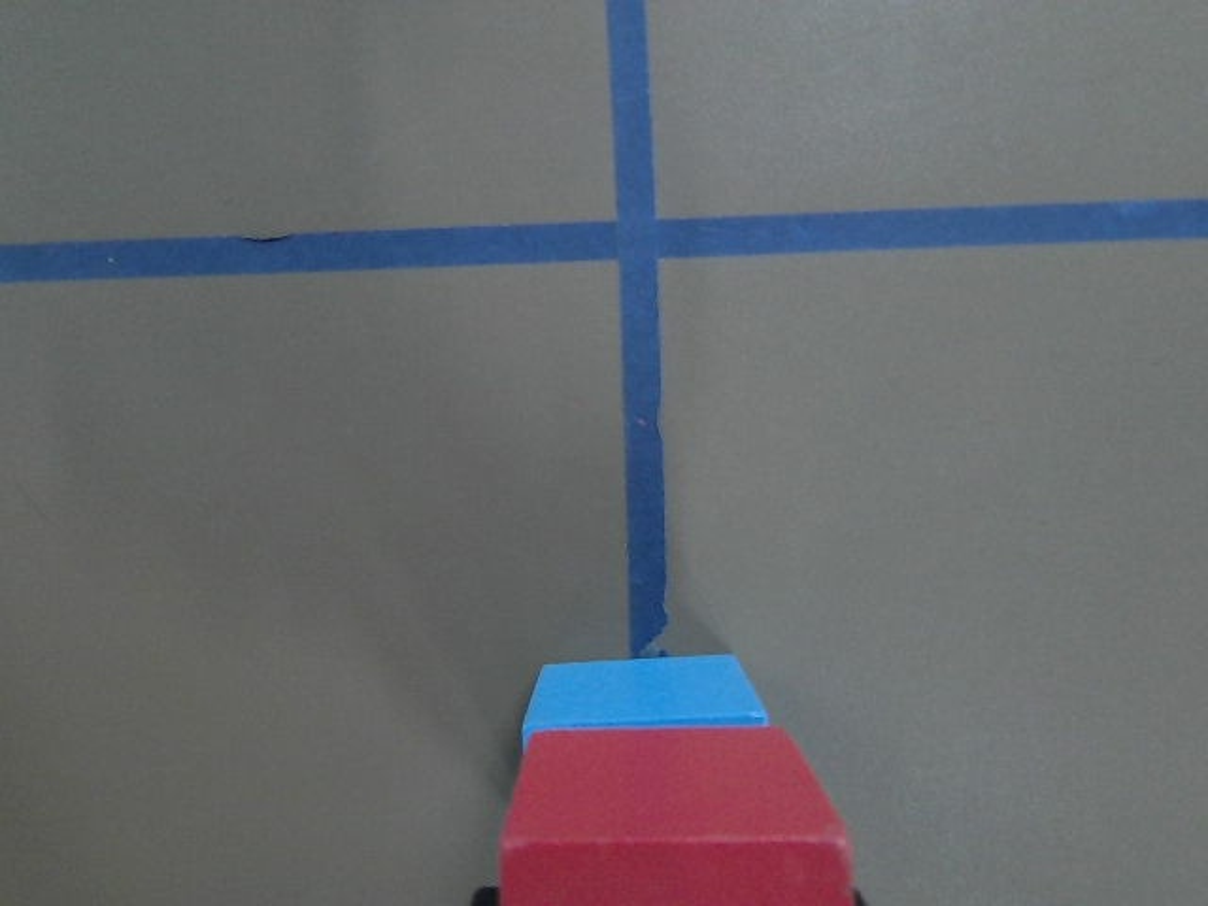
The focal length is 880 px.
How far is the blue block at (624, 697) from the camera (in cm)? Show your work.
Real size ~ 4.9 cm
Endpoints: (530, 705), (752, 687)
Size in the image = sqrt((752 - 530)**2 + (705 - 687)**2) = 223 px
Depth = focal length * real size / size in the image = 880 * 4.9 / 223 = 19.3 cm
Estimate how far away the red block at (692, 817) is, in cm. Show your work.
Real size ~ 5.0 cm
Endpoints: (508, 817), (838, 817)
Size in the image = 838 - 508 = 330 px
Depth = focal length * real size / size in the image = 880 * 5.0 / 330 = 13.3 cm
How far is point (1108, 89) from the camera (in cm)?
22.2
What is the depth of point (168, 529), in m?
0.23
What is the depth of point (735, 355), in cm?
22.6
